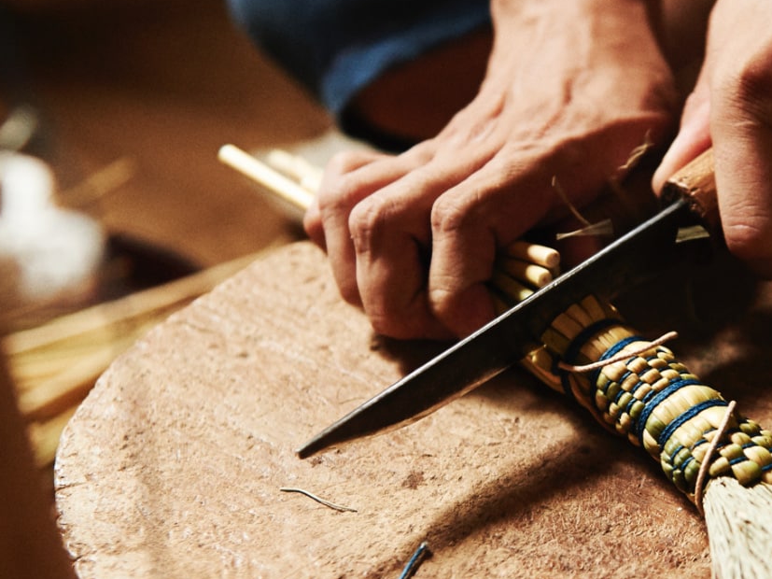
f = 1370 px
### What's the camera depth reading for the knife?
A) 449 mm B) 833 mm
A) 449 mm

### What's the camera depth reading for the braided binding?
A) 427 mm B) 150 mm C) 253 mm D) 89 mm
A) 427 mm

### What's the camera depth reading for the spot at (x=516, y=553)?
A) 187 mm B) 407 mm
B) 407 mm

### What's the camera depth reading for the spot at (x=593, y=526)?
A) 896 mm B) 418 mm C) 1924 mm D) 195 mm
B) 418 mm

### What's the camera depth reading for the spot at (x=684, y=530)?
A) 417 mm B) 685 mm
A) 417 mm

### What's the camera depth reading for the spot at (x=634, y=410)?
A) 289 mm B) 431 mm
B) 431 mm

### How far is it from the knife at (x=544, y=310) over to the spot at (x=516, y=553)?
A) 83 mm B) 128 mm C) 54 mm
A) 83 mm

### Based on this photo, what's the distance between the braided binding at (x=669, y=405) and the spot at (x=634, y=410)?
12 mm

